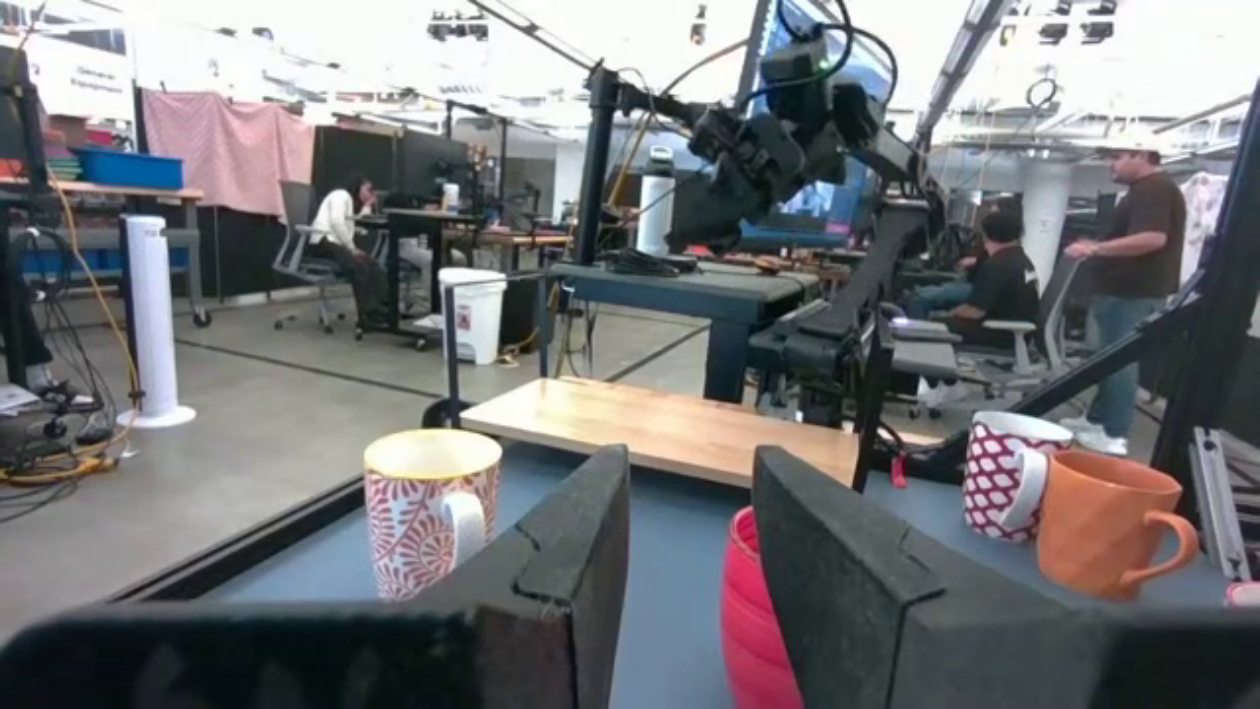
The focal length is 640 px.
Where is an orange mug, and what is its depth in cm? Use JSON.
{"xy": [1109, 501], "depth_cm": 48.8}
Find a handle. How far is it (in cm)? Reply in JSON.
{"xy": [1134, 578], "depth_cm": 48.5}
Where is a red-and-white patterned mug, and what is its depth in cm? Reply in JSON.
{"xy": [1008, 434], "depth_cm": 57.5}
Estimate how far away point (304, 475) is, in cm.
254.3
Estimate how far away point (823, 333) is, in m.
0.753
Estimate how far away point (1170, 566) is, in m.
0.473
